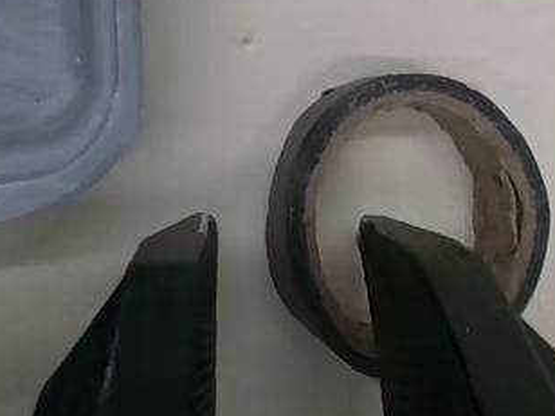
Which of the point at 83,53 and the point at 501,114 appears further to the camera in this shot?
the point at 501,114

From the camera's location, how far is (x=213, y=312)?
0.088 metres

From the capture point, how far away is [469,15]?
0.354 feet

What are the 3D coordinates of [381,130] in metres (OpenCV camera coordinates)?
(0.015, -0.011, 0.105)

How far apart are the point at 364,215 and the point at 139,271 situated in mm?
41

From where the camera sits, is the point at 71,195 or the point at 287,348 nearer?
the point at 71,195

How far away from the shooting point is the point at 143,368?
0.066 meters

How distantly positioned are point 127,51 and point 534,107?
0.066 meters

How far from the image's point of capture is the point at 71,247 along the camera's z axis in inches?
3.69

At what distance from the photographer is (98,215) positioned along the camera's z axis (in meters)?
0.095

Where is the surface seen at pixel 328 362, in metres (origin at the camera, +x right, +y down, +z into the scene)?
(0.007, 0.023, 0.106)

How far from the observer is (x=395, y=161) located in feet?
0.349

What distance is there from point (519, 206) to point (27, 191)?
71 millimetres

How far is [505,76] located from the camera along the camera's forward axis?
4.34 inches

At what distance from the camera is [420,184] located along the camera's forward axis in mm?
108

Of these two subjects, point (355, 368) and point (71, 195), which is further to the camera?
point (355, 368)

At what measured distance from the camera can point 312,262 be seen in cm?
9.9

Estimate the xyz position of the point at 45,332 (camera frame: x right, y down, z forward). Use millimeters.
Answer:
(-31, 17, 93)

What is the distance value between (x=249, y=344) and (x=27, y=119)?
0.143 ft

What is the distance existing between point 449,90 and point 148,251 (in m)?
0.050
